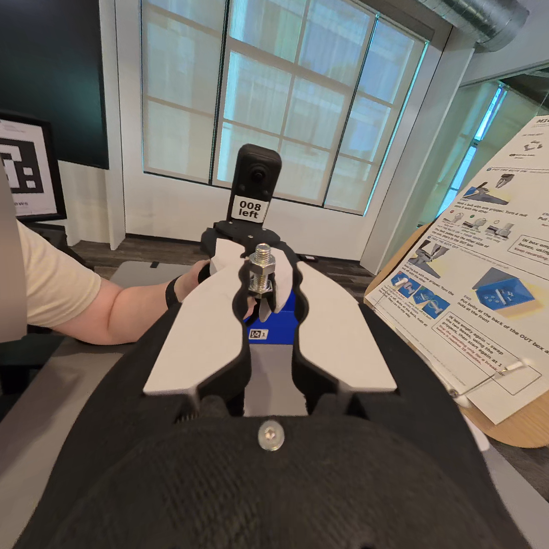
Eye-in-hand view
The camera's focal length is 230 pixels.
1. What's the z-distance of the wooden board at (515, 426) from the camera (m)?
~0.272 m
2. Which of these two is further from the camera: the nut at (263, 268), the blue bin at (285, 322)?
the blue bin
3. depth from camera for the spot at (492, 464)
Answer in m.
~0.386 m
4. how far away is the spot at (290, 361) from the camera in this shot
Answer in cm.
~50.0 cm
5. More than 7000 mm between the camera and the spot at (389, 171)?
no
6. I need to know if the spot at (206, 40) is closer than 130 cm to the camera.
no
